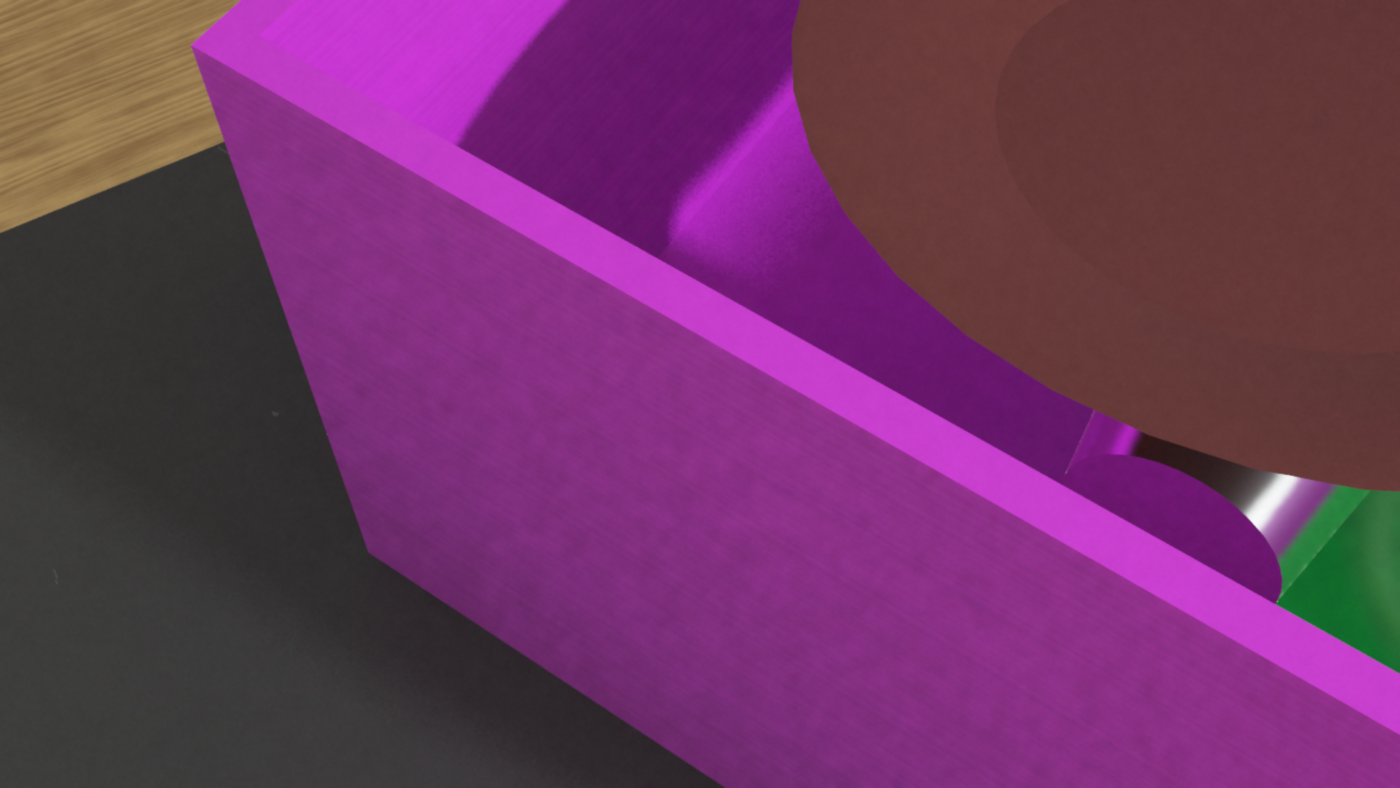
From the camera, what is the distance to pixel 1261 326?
0.379m

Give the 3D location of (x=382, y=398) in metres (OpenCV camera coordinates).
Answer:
(-0.077, 0.001, 0.447)

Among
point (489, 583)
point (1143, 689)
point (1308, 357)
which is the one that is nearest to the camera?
point (1143, 689)

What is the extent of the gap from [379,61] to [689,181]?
7.88 inches

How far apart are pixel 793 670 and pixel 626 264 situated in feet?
0.407

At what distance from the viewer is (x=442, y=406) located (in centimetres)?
42.7

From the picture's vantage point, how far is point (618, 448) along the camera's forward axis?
384 mm

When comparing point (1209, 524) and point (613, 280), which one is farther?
point (1209, 524)

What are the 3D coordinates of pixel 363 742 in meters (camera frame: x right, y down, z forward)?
(-0.095, 0.098, 0.519)

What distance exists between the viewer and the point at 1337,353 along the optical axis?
375mm

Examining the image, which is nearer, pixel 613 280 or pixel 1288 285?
pixel 613 280

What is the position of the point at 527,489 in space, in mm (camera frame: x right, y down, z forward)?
(-41, 23, 433)

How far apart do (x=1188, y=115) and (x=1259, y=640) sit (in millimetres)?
166

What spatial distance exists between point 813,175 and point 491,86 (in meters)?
0.190

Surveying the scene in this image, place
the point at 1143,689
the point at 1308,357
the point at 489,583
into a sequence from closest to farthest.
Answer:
the point at 1143,689
the point at 1308,357
the point at 489,583

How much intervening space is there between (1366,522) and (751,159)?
0.237 m

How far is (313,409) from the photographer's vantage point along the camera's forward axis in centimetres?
57.8

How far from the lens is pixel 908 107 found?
407 millimetres

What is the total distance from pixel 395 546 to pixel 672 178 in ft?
0.482

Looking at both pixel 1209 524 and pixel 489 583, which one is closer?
pixel 1209 524

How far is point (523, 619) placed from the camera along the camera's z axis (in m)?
0.509

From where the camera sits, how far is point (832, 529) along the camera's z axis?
13.86 inches

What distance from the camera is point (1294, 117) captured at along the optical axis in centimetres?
42.5
